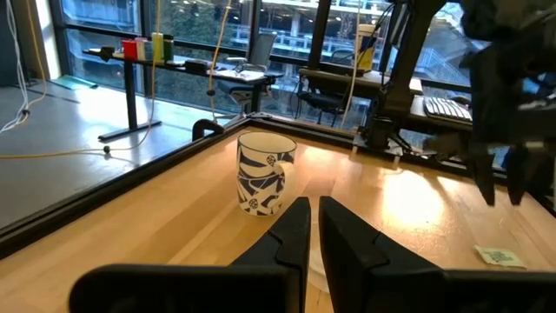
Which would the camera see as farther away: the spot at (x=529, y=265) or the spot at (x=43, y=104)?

The spot at (x=43, y=104)

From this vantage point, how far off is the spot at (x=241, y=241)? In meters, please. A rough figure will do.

~0.4 meters

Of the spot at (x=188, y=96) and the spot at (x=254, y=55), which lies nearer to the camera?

The spot at (x=254, y=55)

